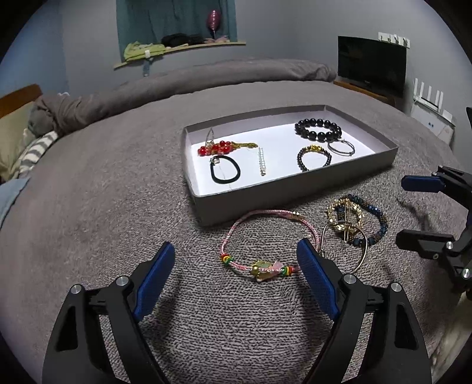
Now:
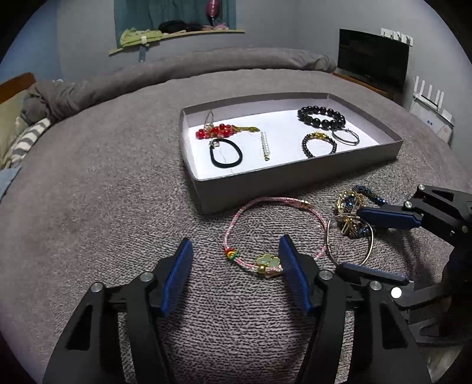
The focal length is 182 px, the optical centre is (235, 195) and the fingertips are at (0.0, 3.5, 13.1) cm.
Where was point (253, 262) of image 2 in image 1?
[246, 268]
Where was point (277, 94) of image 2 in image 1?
[275, 109]
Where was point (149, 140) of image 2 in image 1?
[154, 156]
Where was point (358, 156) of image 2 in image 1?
[351, 167]
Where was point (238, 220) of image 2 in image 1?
[234, 231]
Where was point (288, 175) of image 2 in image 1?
[282, 189]
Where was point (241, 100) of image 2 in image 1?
[240, 117]
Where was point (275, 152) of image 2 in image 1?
[270, 167]
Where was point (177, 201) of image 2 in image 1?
[180, 214]
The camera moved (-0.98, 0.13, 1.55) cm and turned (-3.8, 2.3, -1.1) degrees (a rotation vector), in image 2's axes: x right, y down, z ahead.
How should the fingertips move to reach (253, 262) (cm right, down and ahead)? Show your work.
In image 1: (246, 268)
Lens distortion: small
Without the rotation = (246, 268) rotated by (3.8, -2.3, 1.1) degrees = (237, 254)
Shift in x = 237 - 253 = -16 px
Pixels from centre = 237 - 235 = 2 px
Depth = (focal length * move right - pixels from centre * move ahead) / shift = (182 * (-0.98) - 2 * 1.55) / (-16) = (-178.36 - 3.1) / (-16) = -181.46 / (-16) = 11.3 cm
Right of the camera: about 1.2 cm
Down from the camera: about 4.4 cm
Offset = (right, down, depth) - fingertips = (1.2, 4.4, 11.3) - (0.0, 3.5, 13.1) = (1.2, 0.9, -1.8) cm
Between the fingers? yes
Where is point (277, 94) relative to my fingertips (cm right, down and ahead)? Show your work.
In image 1: (275, 109)
Lens distortion: too large to triangulate
Depth: about 27.5 cm
Right of the camera: about 7.3 cm
Down from the camera: about -17.4 cm
Offset = (right, down, depth) - fingertips = (7.3, -17.4, 27.5) - (0.0, 3.5, 13.1) = (7.3, -20.9, 14.4) cm
Between the fingers? no
